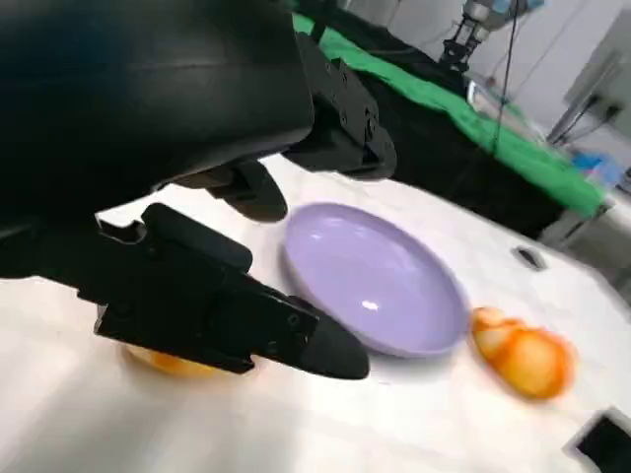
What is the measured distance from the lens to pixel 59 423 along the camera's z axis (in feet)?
0.624

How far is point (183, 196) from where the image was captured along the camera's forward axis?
375mm

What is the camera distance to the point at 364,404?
0.910ft

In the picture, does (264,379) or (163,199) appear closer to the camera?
(264,379)

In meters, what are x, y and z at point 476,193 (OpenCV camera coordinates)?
(0.375, -0.107, 0.932)

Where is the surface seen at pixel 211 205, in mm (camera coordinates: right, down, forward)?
(-108, -32, 383)

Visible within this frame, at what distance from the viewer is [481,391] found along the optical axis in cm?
33.9

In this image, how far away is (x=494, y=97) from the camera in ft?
4.230

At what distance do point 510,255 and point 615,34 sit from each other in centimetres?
130.1

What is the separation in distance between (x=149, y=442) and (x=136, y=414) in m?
0.017

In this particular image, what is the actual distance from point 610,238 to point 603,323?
0.715 m

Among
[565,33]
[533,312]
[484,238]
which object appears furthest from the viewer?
[565,33]

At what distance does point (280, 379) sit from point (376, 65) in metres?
0.822

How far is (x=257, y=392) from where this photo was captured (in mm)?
249

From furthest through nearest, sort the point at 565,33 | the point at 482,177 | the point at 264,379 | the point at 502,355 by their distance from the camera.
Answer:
the point at 565,33
the point at 482,177
the point at 502,355
the point at 264,379

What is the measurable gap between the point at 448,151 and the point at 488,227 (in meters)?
0.272

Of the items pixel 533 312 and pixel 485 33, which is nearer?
pixel 533 312

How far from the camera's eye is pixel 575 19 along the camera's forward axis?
182.4 centimetres

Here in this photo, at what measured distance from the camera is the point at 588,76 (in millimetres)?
1419

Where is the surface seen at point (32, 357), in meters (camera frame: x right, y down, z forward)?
(-0.156, 0.065, 0.208)

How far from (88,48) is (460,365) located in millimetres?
372

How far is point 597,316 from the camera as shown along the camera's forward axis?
0.584 meters

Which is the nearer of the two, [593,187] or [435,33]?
[593,187]
